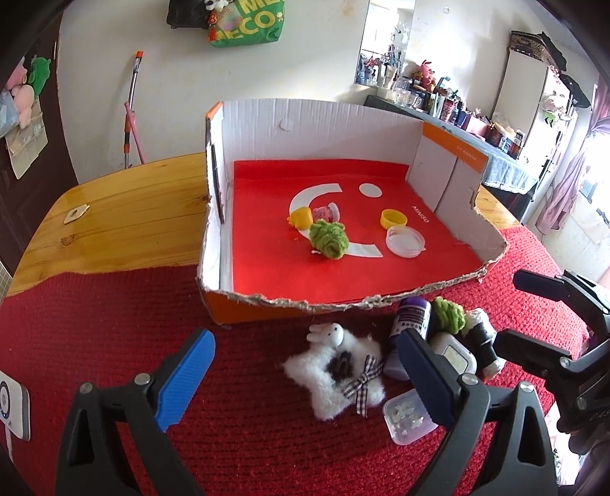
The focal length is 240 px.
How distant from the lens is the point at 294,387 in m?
0.132

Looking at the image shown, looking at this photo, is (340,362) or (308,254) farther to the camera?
(308,254)

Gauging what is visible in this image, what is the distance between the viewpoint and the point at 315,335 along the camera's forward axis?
0.470 ft

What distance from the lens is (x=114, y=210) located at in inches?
9.38

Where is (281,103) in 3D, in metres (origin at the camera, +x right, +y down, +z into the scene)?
(-0.028, -0.187, 0.227)

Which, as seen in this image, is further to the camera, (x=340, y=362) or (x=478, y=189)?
(x=478, y=189)

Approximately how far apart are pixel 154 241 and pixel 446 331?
28.1 cm

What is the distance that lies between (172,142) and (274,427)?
138.9 cm

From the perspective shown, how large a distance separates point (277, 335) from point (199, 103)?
127.3 cm

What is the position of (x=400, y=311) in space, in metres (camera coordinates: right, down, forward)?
(0.068, 0.034, 0.156)

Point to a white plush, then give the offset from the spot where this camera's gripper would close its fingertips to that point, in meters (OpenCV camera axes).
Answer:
(336, 372), offset (0.019, 0.032, 0.001)

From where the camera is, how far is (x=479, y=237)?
0.213m

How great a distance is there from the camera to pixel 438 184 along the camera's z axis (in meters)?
0.268

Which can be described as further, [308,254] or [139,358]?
[308,254]

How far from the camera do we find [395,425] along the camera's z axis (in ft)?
0.358

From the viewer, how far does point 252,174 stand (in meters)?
0.278

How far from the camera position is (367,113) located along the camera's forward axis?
0.831ft

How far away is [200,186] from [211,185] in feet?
0.416
